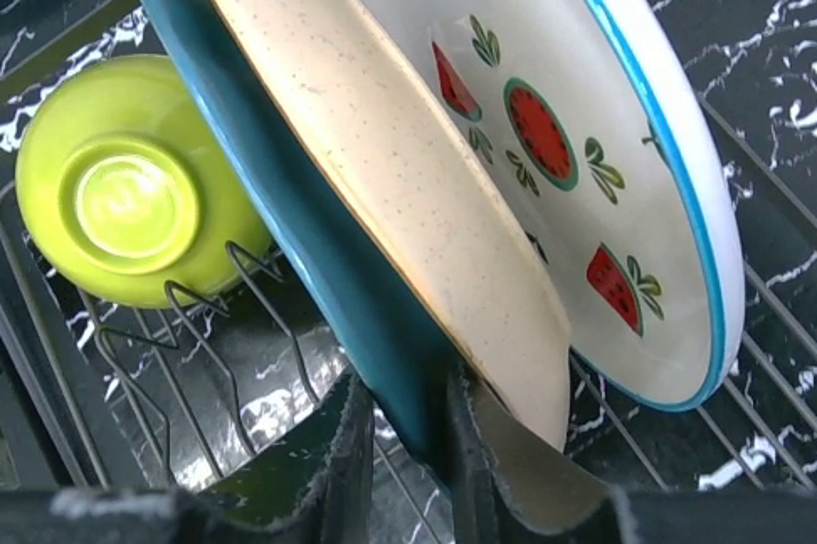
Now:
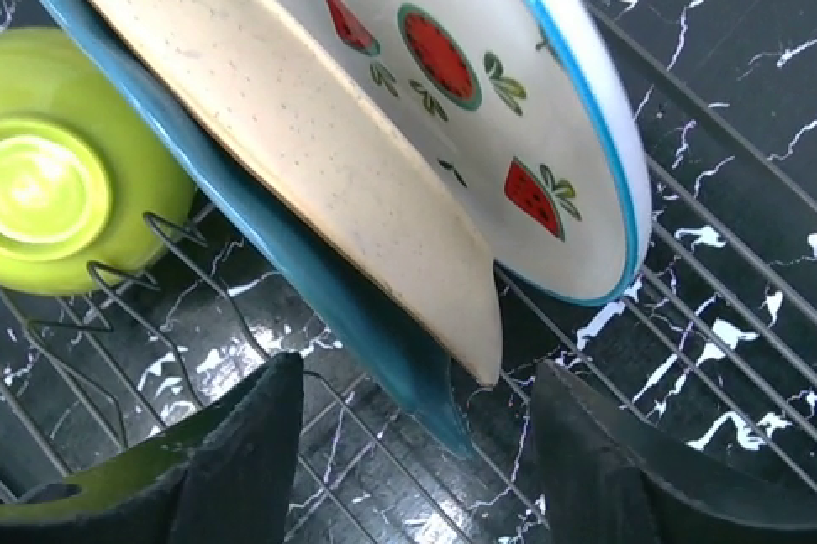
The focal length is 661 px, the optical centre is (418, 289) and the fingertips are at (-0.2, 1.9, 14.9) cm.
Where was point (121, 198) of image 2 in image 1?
[207, 225]
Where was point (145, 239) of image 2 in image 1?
[223, 266]
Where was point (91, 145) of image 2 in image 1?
[188, 170]
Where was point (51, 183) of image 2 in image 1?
[145, 202]
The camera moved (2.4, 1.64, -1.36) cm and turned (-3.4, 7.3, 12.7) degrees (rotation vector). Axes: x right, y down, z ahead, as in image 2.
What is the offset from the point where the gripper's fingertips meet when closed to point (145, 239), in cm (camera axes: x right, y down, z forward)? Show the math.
Match in image 1: (223, 266)
Lens distortion: small
Without the rotation = (223, 266) rotated by (3.4, -7.3, -12.7) degrees = (123, 280)
Shift in y = 280 − 239 = 41 px
Pixels from centre = 280 − 289 = -9 px
Depth = (focal length × move down − pixels from centre × move ahead) ÷ shift = (661 × 1.64 − (-9) × (-1.36)) ÷ 41 = (1084.04 − 12.24) ÷ 41 = 1071.8 ÷ 41 = 26.1 cm
Right of the camera = (x − centre x) × depth ÷ focal length = (145 − 418) × 26.1 ÷ 661 = -10.8 cm
Down from the camera = (y − centre y) × depth ÷ focal length = (239 − 289) × 26.1 ÷ 661 = -2.0 cm
From the fingertips = (right, down, depth) − fingertips = (-10.8, -2.0, 26.1) − (-0.2, 1.9, 14.9) = (-10.6, -3.9, 11.2) cm
Between the fingers? no
